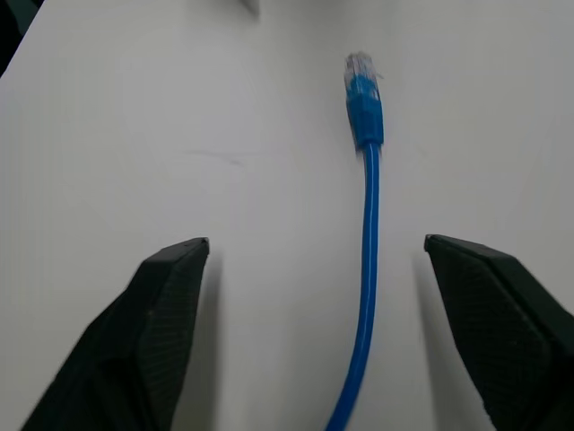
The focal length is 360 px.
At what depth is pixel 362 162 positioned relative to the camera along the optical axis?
0.144 m

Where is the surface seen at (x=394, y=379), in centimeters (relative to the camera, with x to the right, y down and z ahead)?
(3.5, 5.1, 11.0)

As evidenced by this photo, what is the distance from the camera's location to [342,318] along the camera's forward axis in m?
0.118

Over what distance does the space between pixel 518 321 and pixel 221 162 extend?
0.370 feet

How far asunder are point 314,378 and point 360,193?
0.068 metres

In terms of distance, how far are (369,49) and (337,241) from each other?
0.330 ft

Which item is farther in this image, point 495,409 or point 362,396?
point 362,396

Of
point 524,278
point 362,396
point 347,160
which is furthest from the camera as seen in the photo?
point 347,160

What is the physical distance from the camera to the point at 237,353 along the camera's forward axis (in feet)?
0.375

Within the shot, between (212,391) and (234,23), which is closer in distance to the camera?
(212,391)

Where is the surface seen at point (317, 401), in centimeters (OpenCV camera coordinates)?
(1.1, 5.7, 10.8)

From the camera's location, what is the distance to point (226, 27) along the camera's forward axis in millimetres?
176

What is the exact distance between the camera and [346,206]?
134 millimetres

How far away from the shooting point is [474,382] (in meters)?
0.077

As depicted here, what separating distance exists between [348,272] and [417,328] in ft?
0.094

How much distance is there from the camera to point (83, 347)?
6.0 cm

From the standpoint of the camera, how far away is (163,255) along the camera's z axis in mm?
82

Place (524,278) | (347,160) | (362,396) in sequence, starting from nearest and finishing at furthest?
(524,278) < (362,396) < (347,160)

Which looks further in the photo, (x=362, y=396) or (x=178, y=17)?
(x=178, y=17)

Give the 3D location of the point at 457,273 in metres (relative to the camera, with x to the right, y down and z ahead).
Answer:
(0.042, 0.014, 0.085)

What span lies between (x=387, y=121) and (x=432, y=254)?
74mm

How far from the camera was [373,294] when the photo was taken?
120 mm
